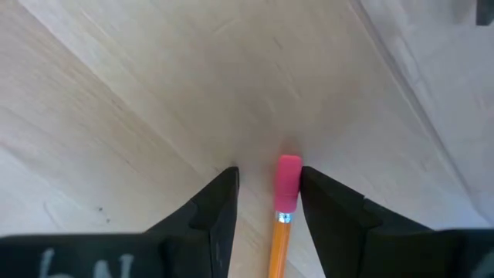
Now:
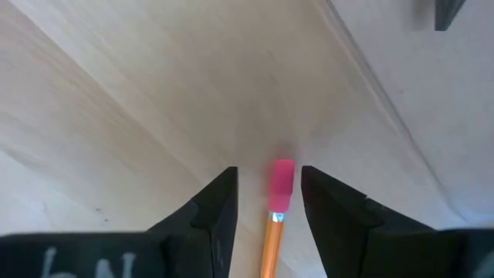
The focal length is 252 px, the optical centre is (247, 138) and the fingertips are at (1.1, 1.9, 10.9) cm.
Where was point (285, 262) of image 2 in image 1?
[294, 265]
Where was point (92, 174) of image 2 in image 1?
[93, 171]
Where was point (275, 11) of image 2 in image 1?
out of view
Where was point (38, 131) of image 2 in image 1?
[38, 127]
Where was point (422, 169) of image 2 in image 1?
[448, 167]
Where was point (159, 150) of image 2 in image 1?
[161, 146]
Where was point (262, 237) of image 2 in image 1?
[270, 238]
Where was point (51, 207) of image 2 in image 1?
[52, 206]
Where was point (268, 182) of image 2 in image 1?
[274, 180]
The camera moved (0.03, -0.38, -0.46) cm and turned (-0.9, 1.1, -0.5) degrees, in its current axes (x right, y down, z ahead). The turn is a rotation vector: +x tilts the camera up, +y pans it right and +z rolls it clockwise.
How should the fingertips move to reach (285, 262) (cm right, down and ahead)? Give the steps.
Same point in image 1: (294, 265)
Lens distortion: small
Without the rotation = (294, 265) rotated by (0.9, -1.1, 0.5) degrees = (288, 260)
Shift in x = 288 − 285 = 3 px, too small to triangulate
Depth by eye ≈ 14.6 cm
Right of the camera ≈ 2.3 cm
Down from the camera ≈ 7.3 cm
Offset = (right, down, depth) − fingertips = (2.3, 7.3, 14.6) − (1.1, 1.9, 10.9) = (1.2, 5.4, 3.7) cm
Between the fingers? no
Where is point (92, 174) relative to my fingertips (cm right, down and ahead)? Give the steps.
Same point in image 1: (93, 171)
Lens distortion: small
Without the rotation = (93, 171) rotated by (0.9, -1.1, 0.5) degrees = (86, 166)
Shift in y = 166 − 174 = -8 px, too small to triangulate
Depth by eye ≈ 11.0 cm
Right of the camera = (x − centre x) × depth ÷ focal length = (92 − 247) × 11.0 ÷ 252 = -6.8 cm
Down from the camera = (y − centre y) × depth ÷ focal length = (174 − 138) × 11.0 ÷ 252 = 1.6 cm
Offset = (right, down, depth) − fingertips = (-6.8, 1.6, 11.0) − (1.1, 1.9, 10.9) = (-7.9, -0.3, 0.1) cm
Between the fingers? no
